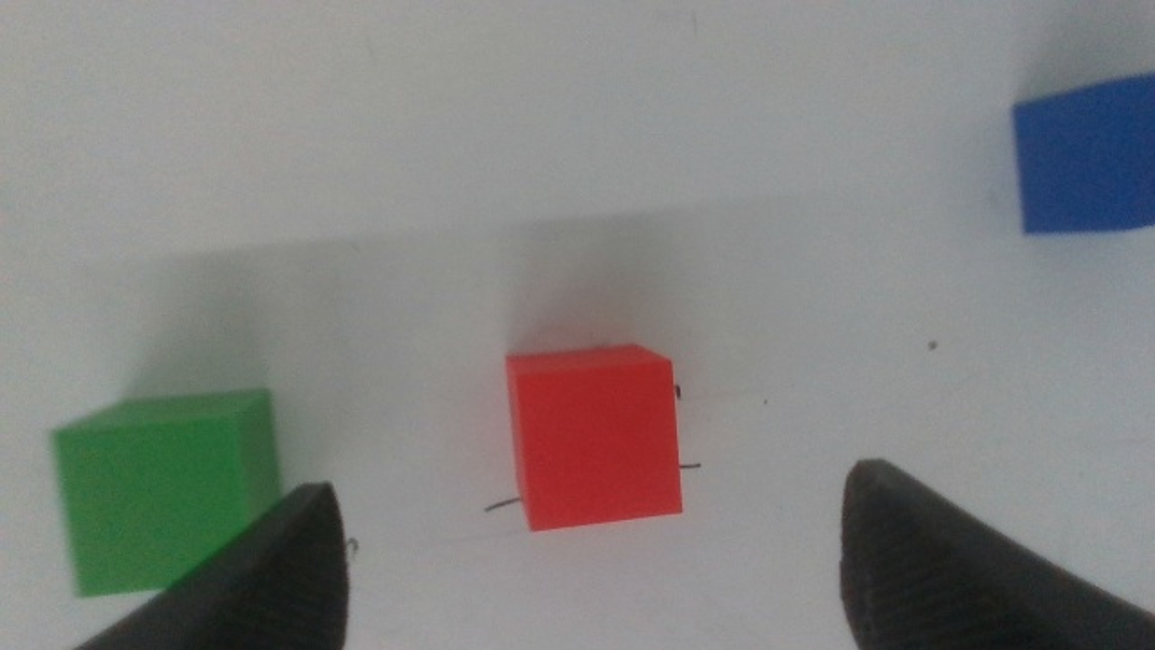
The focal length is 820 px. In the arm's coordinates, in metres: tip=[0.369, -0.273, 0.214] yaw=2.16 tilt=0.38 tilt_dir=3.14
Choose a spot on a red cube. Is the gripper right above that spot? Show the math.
Red cube: pixel (594, 434)
Spot straight below the gripper: (484, 390)
Offset right in the picture ≈ 0.026 m
Offset up in the picture ≈ -0.006 m
Picture right, in the arm's axes = (cos(yaw), sin(yaw)) = (cos(2.16), sin(2.16)) = (-0.556, 0.831)
Picture up, in the arm's axes = (-sin(yaw), cos(yaw)) = (-0.831, -0.556)
Move = offset right × picture right + offset up × picture up = 0.026 × (-0.556, 0.831) + (-0.006) × (-0.831, -0.556) = (-0.009, 0.025) m
Target = tip + move = (0.369, -0.273) + (-0.009, 0.025) = (0.360, -0.248) m
Distance to move = √((-0.009)² + 0.025²) = 0.027 m
Lined up (within 0.02 m)? 0.027 ≥ 0.02, so no
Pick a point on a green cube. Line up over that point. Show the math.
Green cube: pixel (168, 488)
Spot straight below the gripper: (484, 390)
Offset right in the picture ≈ -0.094 m
Offset up in the picture ≈ -0.017 m
Picture right, in the arm's axes = (cos(yaw), sin(yaw)) = (cos(2.16), sin(2.16)) = (-0.556, 0.831)
Picture up, in the arm's axes = (-sin(yaw), cos(yaw)) = (-0.831, -0.556)
Move = offset right × picture right + offset up × picture up = -0.094 × (-0.556, 0.831) + (-0.017) × (-0.831, -0.556) = (0.066, -0.069) m
Target = tip + move = (0.369, -0.273) + (0.066, -0.069) = (0.435, -0.342) m
Distance to move = √(0.066² + (-0.069)²) = 0.095 m
Already lined up (within 0.02 m)? 0.095 ≥ 0.02, so no
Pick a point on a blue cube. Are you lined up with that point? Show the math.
Blue cube: pixel (1083, 152)
Spot straight below the gripper: (484, 390)
Offset right in the picture ≈ 0.216 m
Offset up in the picture ≈ 0.078 m
Picture right, in the arm's axes = (cos(yaw), sin(yaw)) = (cos(2.16), sin(2.16)) = (-0.556, 0.831)
Picture up, in the arm's axes = (-sin(yaw), cos(yaw)) = (-0.831, -0.556)
Move = offset right × picture right + offset up × picture up = 0.216 × (-0.556, 0.831) + 0.078 × (-0.831, -0.556) = (-0.185, 0.136) m
Target = tip + move = (0.369, -0.273) + (-0.185, 0.136) = (0.184, -0.137) m
Distance to move = √((-0.185)² + 0.136²) = 0.230 m
Lined up (within 0.02 m)? 0.230 ≥ 0.02, so no
